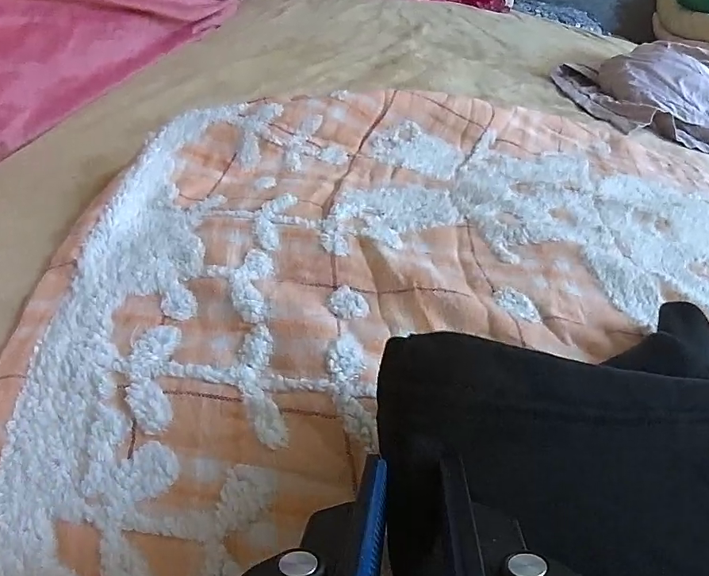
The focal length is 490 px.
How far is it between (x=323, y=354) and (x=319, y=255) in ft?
0.213

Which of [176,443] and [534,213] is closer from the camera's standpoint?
[176,443]

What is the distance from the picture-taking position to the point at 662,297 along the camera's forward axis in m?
0.239

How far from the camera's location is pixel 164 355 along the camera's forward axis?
18.1 cm

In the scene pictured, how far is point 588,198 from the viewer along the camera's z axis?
316mm

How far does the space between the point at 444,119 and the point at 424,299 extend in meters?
0.200

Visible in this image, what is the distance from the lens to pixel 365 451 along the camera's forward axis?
15.5cm

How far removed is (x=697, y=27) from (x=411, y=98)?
1.547 metres

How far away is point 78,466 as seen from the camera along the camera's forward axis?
0.465 feet

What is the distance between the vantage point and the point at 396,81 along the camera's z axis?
51.1cm

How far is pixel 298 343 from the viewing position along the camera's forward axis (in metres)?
0.189

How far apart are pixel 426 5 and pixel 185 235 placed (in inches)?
43.77

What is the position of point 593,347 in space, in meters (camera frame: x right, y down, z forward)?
(0.109, 0.025, 0.203)

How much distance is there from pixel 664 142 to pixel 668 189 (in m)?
0.167

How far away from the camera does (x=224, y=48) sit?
62.0 centimetres

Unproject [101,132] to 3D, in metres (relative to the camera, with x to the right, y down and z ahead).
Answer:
(-0.226, -0.143, 0.380)

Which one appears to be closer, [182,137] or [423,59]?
[182,137]

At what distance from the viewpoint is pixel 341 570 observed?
72mm

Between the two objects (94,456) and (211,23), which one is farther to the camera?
(211,23)

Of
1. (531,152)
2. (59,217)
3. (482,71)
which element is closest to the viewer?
(59,217)

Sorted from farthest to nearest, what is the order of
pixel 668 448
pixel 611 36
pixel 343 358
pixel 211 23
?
pixel 611 36, pixel 211 23, pixel 343 358, pixel 668 448

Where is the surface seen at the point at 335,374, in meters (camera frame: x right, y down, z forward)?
(-0.007, 0.032, 0.177)

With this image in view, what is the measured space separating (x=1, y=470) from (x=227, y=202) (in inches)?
7.20
